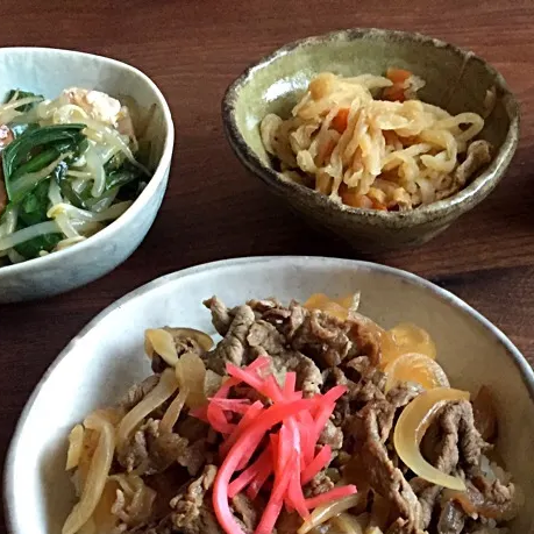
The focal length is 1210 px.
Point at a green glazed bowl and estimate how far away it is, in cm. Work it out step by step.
Pixel: (372, 57)
Edge pixels: (223, 111), (517, 134)
Span in the image = √((517 - 223)² + (134 - 111)²) = 295 px
True span ≈ 11.3 cm
Distance from the camera = focal length × true span / span in the image = 1210 × 11.3 / 295 = 46.3 cm
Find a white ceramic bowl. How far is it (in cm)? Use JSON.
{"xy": [126, 363], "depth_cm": 40.2}
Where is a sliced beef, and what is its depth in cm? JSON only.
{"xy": [383, 463], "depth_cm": 36.2}
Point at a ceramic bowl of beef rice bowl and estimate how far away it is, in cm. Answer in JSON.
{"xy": [284, 490], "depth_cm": 35.5}
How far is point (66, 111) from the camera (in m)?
0.447
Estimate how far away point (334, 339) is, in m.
0.385
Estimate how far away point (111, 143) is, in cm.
44.5
